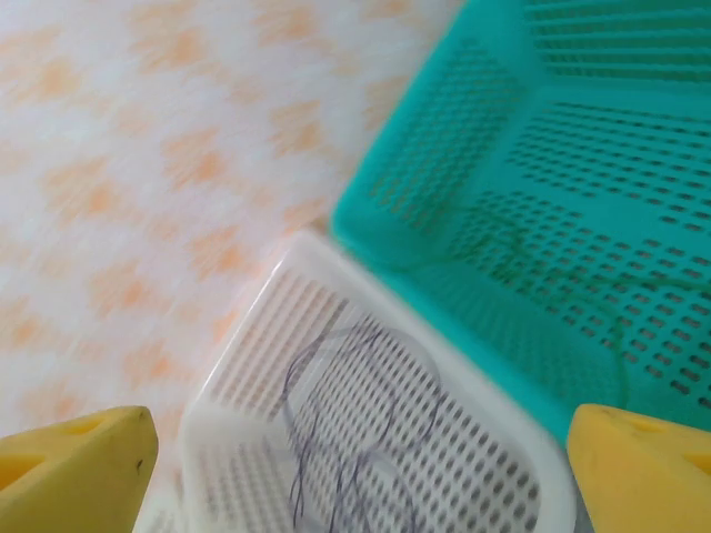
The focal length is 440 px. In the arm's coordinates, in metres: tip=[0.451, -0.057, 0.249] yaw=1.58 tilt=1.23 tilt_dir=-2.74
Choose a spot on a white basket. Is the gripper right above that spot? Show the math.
White basket: at (383, 411)
Where the gripper would land: (690, 504)
Error right in the image: about -0.206 m
Error up in the image: about 0.089 m
Image right, in the arm's axes = (cos(yaw), sin(yaw)) = (cos(1.58), sin(1.58)) = (-0.009, 1.000)
Image up, in the arm's axes = (-sin(yaw), cos(yaw)) = (-1.000, -0.009)
Move = error right * image right + error up * image up = -0.206 * (-0.009, 1.000) + 0.089 * (-1.000, -0.009) = (-0.087, -0.207) m
Goal = tip + move = (0.451, -0.057) + (-0.087, -0.207) = (0.364, -0.264) m
Distance to move = sqrt((-0.087)^2 + (-0.207)^2) = 0.225 m
Lined up (within 0.02 m)? 0.225 >= 0.02, so no
